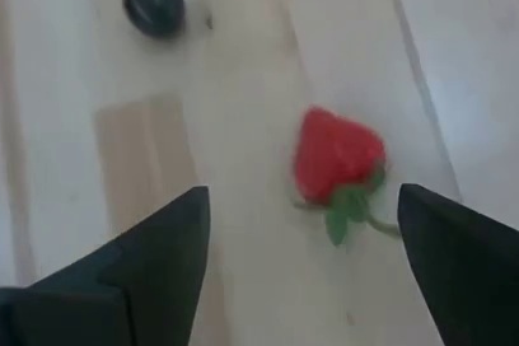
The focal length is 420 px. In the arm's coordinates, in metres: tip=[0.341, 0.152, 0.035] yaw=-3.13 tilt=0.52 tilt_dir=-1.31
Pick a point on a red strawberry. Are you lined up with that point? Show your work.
Red strawberry: pixel (339, 157)
Going straight down, the gripper lands at: (309, 198)
Gap right in the image: about 0.009 m
Gap up in the image: about 0.013 m
Image right, in the arm's axes = (cos(yaw), sin(yaw)) = (cos(-3.13), sin(-3.13)) = (-1.000, -0.012)
Image up, in the arm's axes = (-sin(yaw), cos(yaw)) = (0.012, -1.000)
Move = gap right * image right + gap up * image up = 0.009 * (-1.000, -0.012) + 0.013 * (0.012, -1.000) = (-0.009, -0.013) m
Goal = tip + move = (0.341, 0.152) + (-0.009, -0.013) = (0.332, 0.139) m
Length of the move = sqrt((-0.009)^2 + (-0.013)^2) = 0.016 m
Lined up (within 0.02 m)? 0.016 < 0.02, so yes
